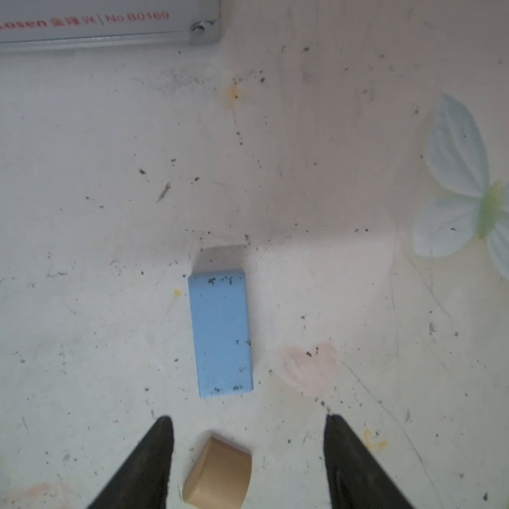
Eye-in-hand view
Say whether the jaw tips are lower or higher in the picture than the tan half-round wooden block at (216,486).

Higher

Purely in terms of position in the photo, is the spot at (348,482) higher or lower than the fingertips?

Lower

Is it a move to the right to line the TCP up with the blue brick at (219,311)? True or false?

False

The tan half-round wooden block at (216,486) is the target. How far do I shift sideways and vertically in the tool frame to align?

1.6 centimetres left, then 8.0 centimetres down

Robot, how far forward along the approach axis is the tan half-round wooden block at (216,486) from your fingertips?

2.8 centimetres

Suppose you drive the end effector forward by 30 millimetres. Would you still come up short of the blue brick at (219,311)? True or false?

True

